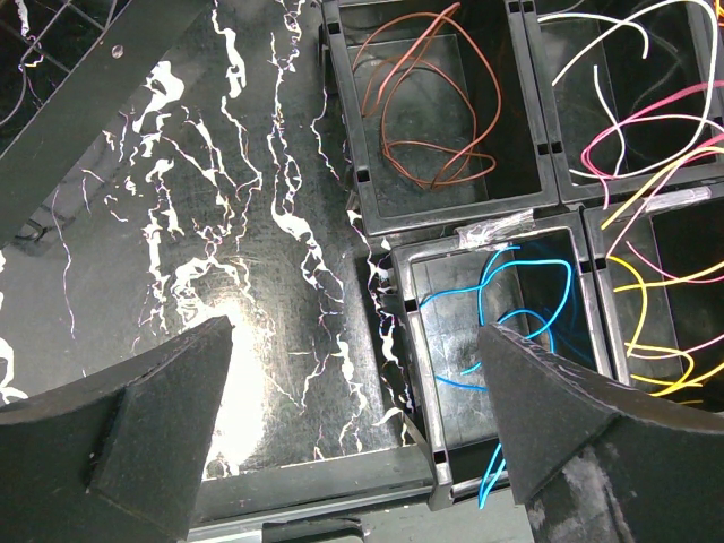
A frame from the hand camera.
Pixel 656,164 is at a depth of 31.1 centimetres.
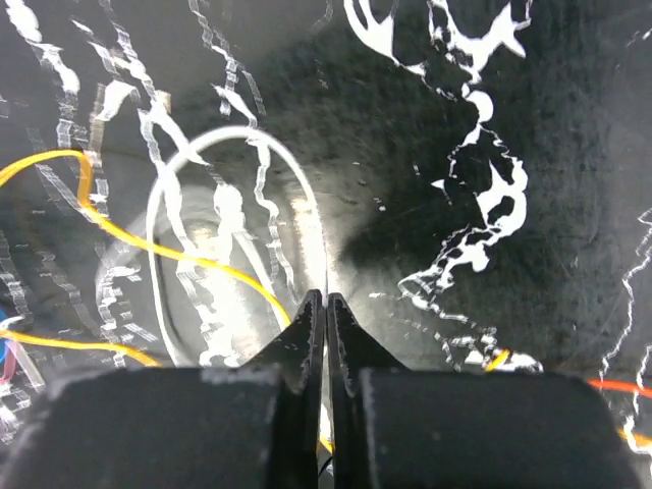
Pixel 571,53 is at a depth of 11.5 centimetres.
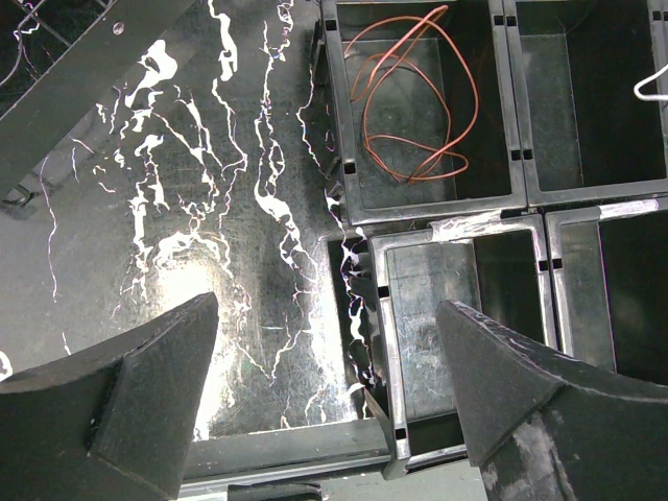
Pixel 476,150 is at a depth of 29.8 centimetres.
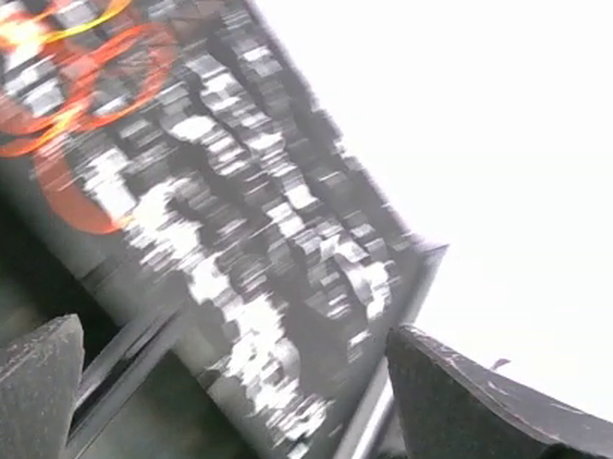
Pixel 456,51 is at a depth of 57.1 centimetres.
